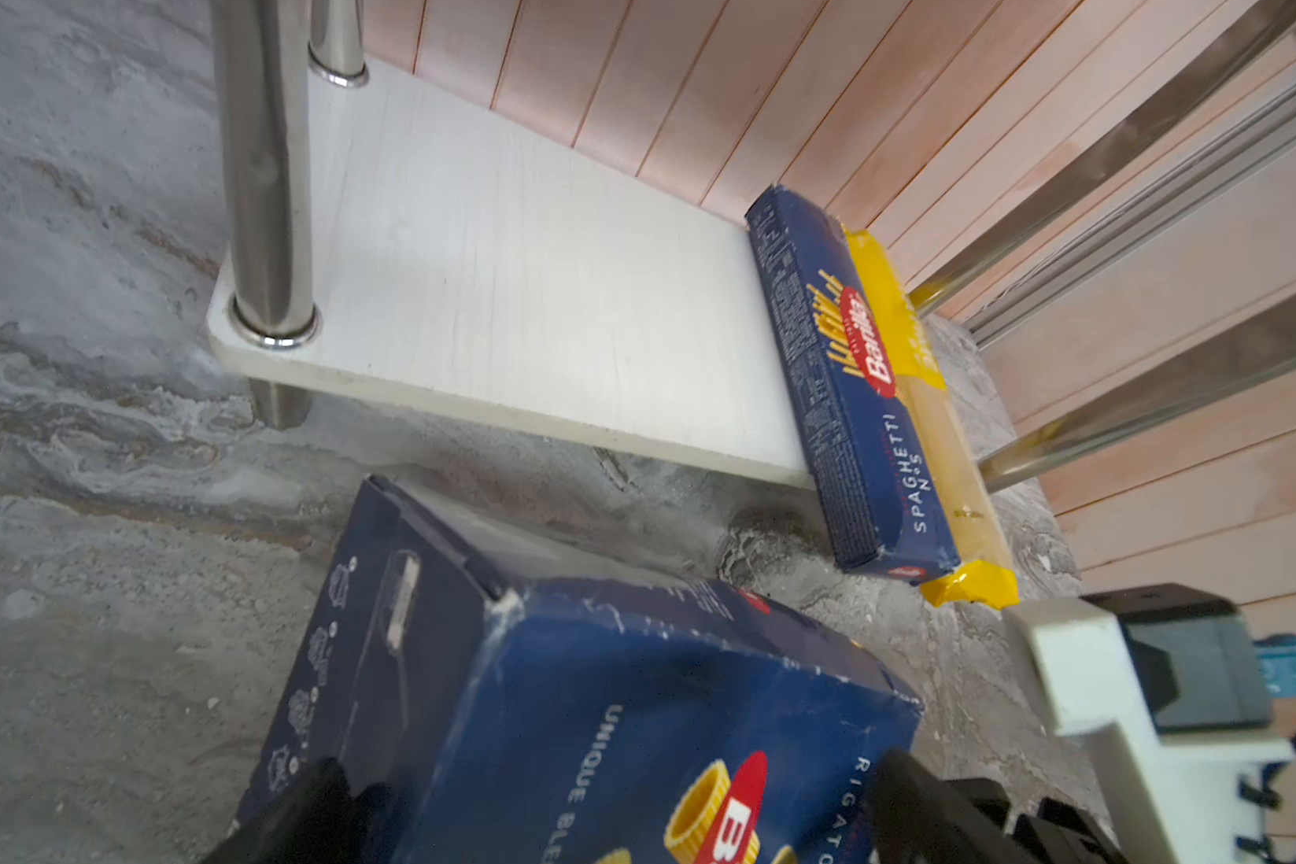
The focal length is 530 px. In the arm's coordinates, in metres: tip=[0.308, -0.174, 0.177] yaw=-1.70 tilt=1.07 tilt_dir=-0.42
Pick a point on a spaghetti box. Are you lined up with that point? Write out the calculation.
Spaghetti box: at (889, 530)
Spot straight below the gripper: (594, 788)
Offset right in the picture ~ 0.198 m
Offset up in the picture ~ 0.113 m
Picture right, in the arm's axes = (cos(yaw), sin(yaw)) = (cos(-1.70), sin(-1.70)) = (-0.129, -0.992)
Picture up, in the arm's axes = (-sin(yaw), cos(yaw)) = (0.992, -0.129)
Move = offset right * picture right + offset up * picture up = 0.198 * (-0.129, -0.992) + 0.113 * (0.992, -0.129) = (0.087, -0.211) m
Goal = tip + move = (0.308, -0.174) + (0.087, -0.211) = (0.395, -0.385) m
Distance to move = sqrt(0.087**2 + (-0.211)**2) = 0.228 m
Lined up (within 0.02 m)? 0.228 >= 0.02, so no
